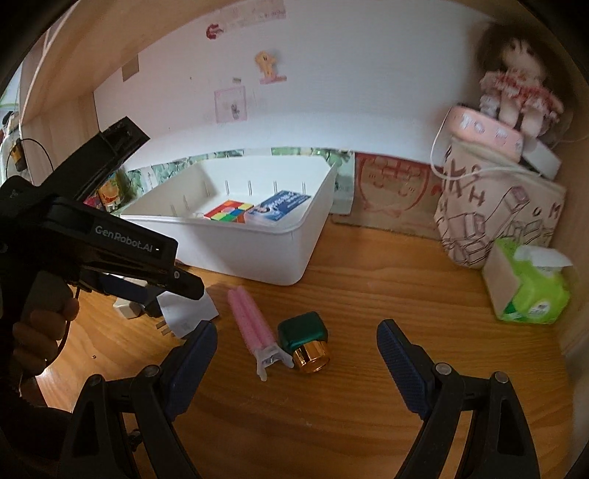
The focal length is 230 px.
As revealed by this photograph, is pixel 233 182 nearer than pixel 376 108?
No

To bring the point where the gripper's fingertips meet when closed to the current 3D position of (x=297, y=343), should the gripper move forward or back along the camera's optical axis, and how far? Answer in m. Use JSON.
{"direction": "forward", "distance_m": 0.042}

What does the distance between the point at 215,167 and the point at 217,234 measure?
29.6cm

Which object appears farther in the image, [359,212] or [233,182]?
[233,182]

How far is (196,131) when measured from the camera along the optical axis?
0.405 meters

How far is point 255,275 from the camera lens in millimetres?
262

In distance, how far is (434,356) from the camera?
0.180 meters

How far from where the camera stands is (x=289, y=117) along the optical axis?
1.138ft

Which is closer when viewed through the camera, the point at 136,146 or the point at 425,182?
the point at 136,146

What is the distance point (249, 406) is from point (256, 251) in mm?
150

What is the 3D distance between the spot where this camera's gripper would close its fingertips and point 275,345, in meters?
0.066

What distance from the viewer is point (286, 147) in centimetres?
38.5

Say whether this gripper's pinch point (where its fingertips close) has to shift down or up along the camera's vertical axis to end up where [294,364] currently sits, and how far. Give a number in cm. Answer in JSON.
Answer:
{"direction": "down", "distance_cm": 5.8}

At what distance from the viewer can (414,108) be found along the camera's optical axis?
0.272 m

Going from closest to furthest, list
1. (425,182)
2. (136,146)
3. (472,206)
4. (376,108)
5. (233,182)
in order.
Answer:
1. (136,146)
2. (472,206)
3. (376,108)
4. (425,182)
5. (233,182)

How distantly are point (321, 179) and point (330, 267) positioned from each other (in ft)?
0.639

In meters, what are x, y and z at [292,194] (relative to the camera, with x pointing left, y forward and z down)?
(0.008, 0.320, -0.095)

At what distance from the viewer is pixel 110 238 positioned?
8.5 centimetres

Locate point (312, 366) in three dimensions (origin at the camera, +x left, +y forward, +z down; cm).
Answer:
(-1.2, 16.9, 8.6)

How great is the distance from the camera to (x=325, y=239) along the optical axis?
0.333 metres

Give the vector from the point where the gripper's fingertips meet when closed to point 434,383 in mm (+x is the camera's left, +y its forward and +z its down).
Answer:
(-48, -67, 8)

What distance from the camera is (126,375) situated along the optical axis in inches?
6.79

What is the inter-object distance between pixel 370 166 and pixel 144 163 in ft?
1.940

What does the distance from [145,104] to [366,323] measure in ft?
2.184

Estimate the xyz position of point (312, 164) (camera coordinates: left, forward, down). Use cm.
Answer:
(-2.6, 38.8, -17.4)

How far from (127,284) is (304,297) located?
191 millimetres

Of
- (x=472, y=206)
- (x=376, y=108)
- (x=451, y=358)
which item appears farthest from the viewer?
(x=376, y=108)
